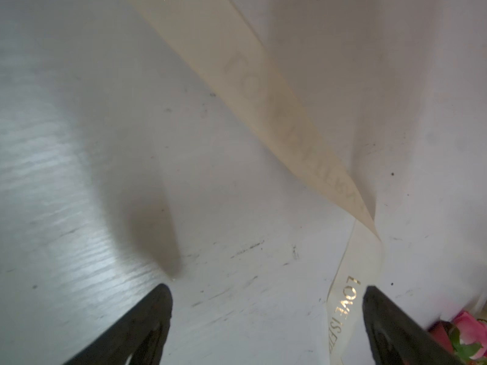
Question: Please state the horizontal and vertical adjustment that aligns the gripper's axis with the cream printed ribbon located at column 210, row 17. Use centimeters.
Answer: left: 1.9, then up: 10.4

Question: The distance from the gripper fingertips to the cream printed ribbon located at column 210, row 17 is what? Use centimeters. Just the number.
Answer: 10.9

